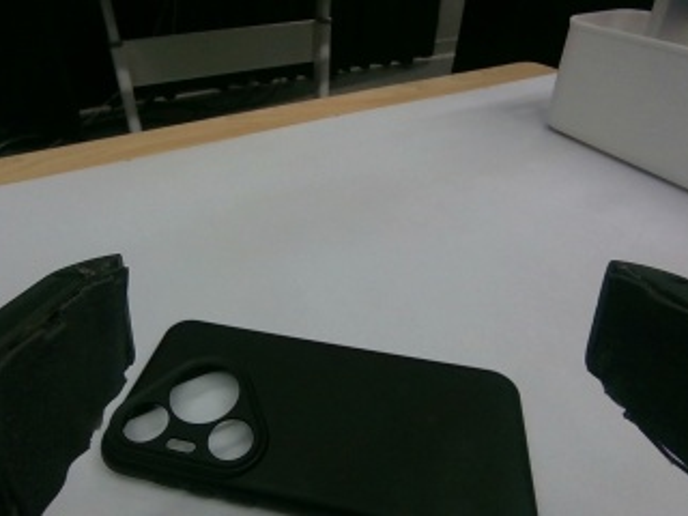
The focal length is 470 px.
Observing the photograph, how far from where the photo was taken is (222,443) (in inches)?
7.08

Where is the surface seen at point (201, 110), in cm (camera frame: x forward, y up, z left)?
(198.6, 63.8, 62.0)

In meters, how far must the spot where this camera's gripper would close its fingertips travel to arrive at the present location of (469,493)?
0.104

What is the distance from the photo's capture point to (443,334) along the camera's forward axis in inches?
9.60

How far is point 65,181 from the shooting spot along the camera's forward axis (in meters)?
0.339

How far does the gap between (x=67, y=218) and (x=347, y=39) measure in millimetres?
2294

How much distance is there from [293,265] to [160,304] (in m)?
0.079

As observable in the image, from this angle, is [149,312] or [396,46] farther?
[396,46]

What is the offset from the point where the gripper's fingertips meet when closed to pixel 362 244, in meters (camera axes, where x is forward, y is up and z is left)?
(0.187, 0.017, -0.009)

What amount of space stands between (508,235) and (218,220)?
19.4 cm

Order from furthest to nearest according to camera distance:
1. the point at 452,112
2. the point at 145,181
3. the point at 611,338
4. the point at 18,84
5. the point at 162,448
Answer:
the point at 18,84
the point at 452,112
the point at 145,181
the point at 162,448
the point at 611,338

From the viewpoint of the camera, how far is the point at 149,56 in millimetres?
1516

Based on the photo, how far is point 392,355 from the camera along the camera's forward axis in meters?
0.217

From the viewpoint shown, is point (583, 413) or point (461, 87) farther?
point (461, 87)

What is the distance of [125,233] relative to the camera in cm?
29.3

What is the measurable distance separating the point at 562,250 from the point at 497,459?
17.2cm

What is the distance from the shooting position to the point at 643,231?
33.1 cm

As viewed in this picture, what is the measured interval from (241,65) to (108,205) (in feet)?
5.134

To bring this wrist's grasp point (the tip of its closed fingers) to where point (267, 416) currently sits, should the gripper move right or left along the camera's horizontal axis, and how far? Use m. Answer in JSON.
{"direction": "left", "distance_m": 0.034}

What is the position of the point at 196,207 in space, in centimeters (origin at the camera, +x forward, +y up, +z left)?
(32.2, 3.5, 10.3)

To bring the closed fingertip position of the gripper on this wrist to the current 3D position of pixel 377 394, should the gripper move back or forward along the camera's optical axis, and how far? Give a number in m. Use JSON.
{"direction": "forward", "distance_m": 0.086}

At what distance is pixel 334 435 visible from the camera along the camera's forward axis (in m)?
0.183

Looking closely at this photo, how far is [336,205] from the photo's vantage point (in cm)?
33.4

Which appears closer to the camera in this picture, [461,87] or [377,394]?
[377,394]

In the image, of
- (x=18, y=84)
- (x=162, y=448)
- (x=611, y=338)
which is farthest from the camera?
(x=18, y=84)

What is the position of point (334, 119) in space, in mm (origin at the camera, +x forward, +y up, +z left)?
(453, 134, 10)

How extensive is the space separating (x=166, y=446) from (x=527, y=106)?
1.566 feet
